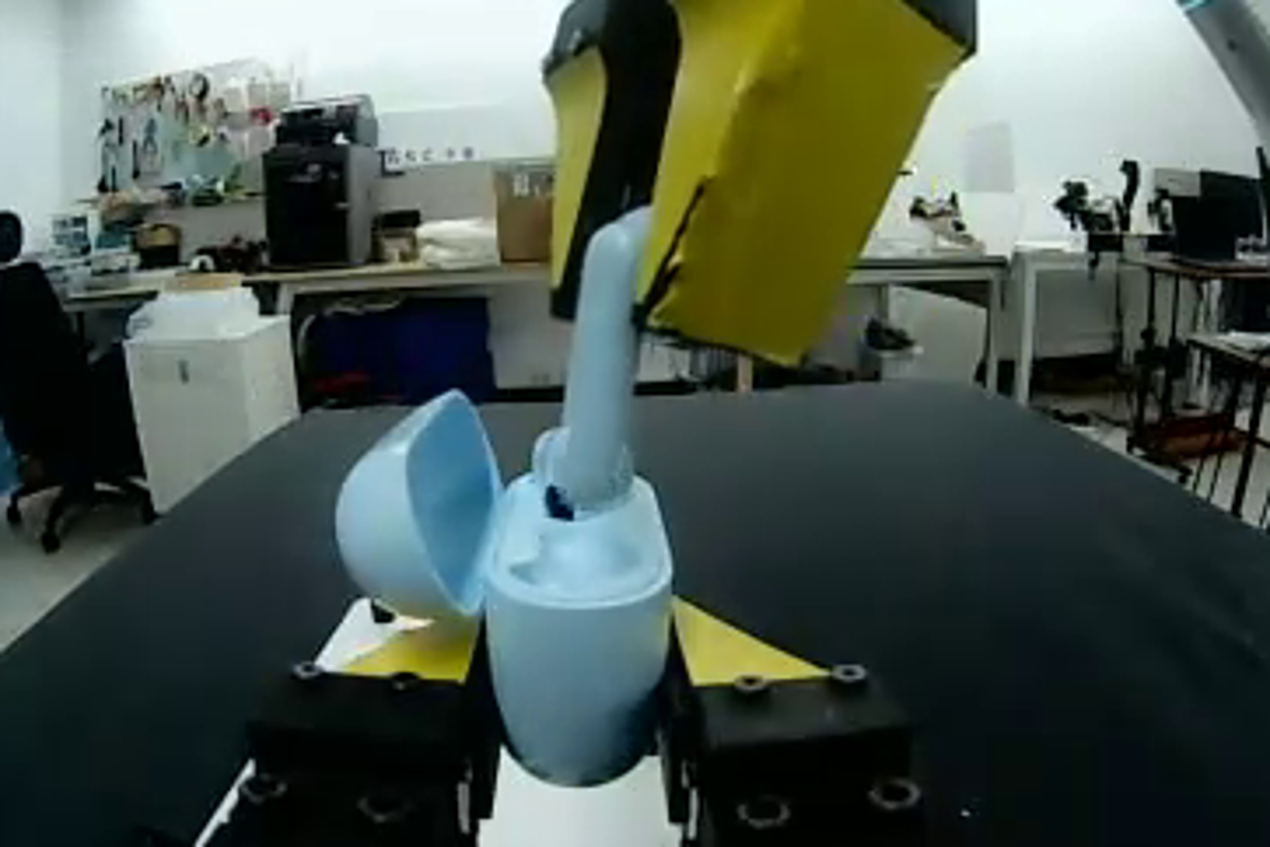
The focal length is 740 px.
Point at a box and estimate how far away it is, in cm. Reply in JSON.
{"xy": [519, 183], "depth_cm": 246.7}
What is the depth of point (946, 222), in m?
2.34
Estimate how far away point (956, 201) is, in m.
2.38
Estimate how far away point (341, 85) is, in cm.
298.5
